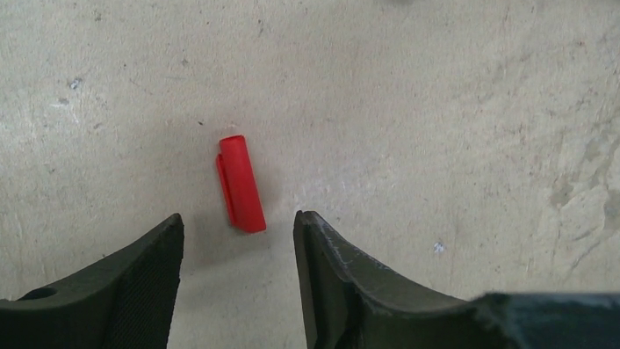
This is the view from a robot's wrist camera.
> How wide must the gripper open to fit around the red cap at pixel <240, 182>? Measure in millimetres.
About 15 mm.
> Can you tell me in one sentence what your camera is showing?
A small red cap, like one from a pen or marker, lies on a scuffed grey surface just beyond my two black gripper fingers.
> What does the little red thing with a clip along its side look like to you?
A pen or marker cap
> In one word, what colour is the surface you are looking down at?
Grey
